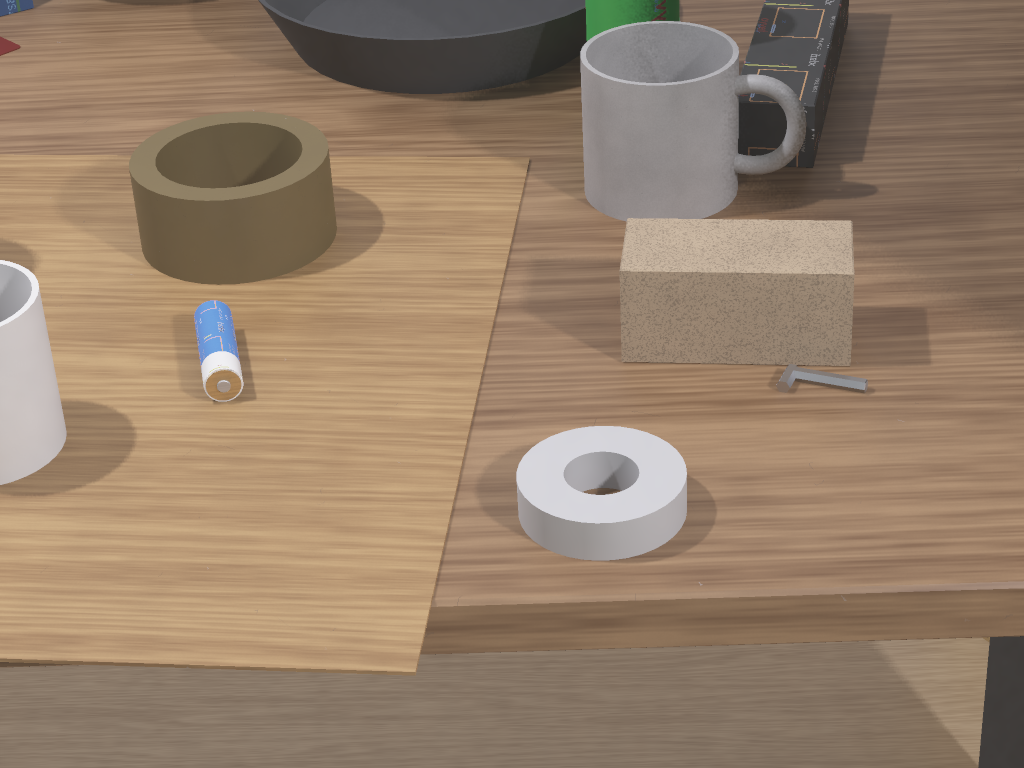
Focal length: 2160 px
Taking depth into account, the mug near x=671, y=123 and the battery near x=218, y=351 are 0.3 m apart.
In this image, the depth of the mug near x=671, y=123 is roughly 1.1 m.
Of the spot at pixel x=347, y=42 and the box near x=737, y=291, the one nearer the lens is the box near x=737, y=291.
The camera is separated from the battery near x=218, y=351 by 1.0 m.
